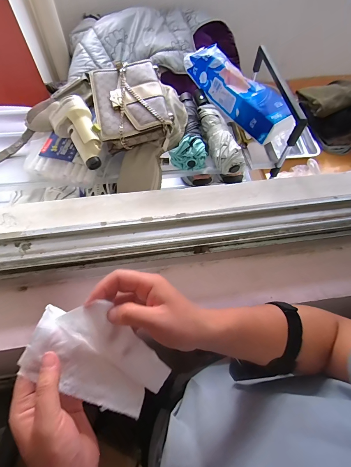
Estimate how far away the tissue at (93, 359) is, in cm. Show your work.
Opposite edges: (35, 327), (167, 378)
Actual span ≈ 15.2 cm
Apparent span = sqrt((167 - 35)^2 + (378 - 327)^2) = 142 px
Focal length ≈ 260 px
Depth = focal length * actual span / apparent span = 260 * 15.2 / 142 = 27.8 cm
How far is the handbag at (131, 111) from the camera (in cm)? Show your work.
Opposite edges: (119, 62), (142, 144)
Actual span ≈ 19.7 cm
Apparent span = sqrt((142 - 119)^2 + (144 - 62)^2) = 85 px
Depth = focal length * actual span / apparent span = 260 * 19.7 / 85 = 60.3 cm
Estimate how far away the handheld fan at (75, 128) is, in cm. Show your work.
Opposite edges: (65, 97), (94, 169)
Actual span ≈ 17.5 cm
Apparent span = sqrt((94 - 65)^2 + (169 - 97)^2) = 78 px
Depth = focal length * actual span / apparent span = 260 * 17.5 / 78 = 58.3 cm
